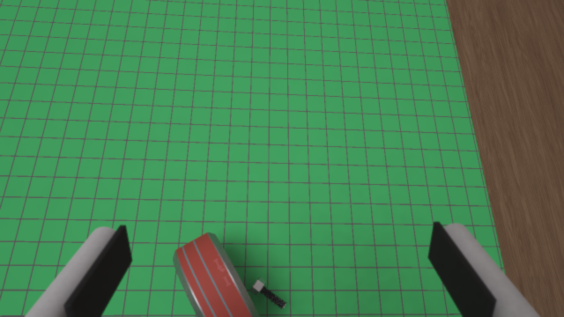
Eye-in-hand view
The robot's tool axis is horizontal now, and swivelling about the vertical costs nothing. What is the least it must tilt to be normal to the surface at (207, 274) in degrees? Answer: 77
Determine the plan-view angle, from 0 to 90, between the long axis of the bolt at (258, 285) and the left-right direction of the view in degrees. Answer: 36
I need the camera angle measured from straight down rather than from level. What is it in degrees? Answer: 23
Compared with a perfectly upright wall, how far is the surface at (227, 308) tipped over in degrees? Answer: 68
